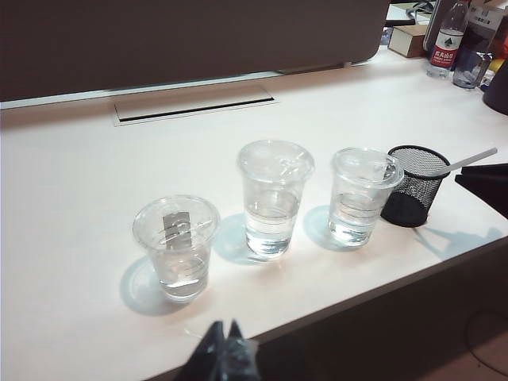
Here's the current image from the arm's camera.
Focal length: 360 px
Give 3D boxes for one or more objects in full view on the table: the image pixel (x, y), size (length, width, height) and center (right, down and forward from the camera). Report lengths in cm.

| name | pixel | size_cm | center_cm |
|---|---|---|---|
| clear plastic cup | [177, 232] | [8.9, 7.7, 10.9] | [-8.9, 7.7, 44.0] |

